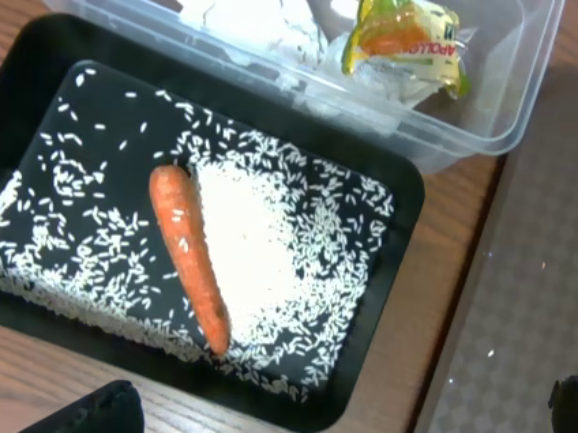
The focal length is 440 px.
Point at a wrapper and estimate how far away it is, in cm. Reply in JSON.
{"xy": [408, 31], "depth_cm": 30.2}
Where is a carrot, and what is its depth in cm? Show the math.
Location: (188, 259)
Edges: (165, 165), (220, 358)
Span in pixels = √((220 − 165)² + (358 − 165)²) = 201 px
True span ≈ 13.1 cm
Depth = focal length × true span ÷ span in pixels = 440 × 13.1 ÷ 201 = 28.7 cm
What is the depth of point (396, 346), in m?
0.32
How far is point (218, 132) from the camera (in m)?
0.32
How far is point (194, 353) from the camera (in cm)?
29.9
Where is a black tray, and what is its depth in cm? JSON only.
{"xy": [322, 403], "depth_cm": 29.8}
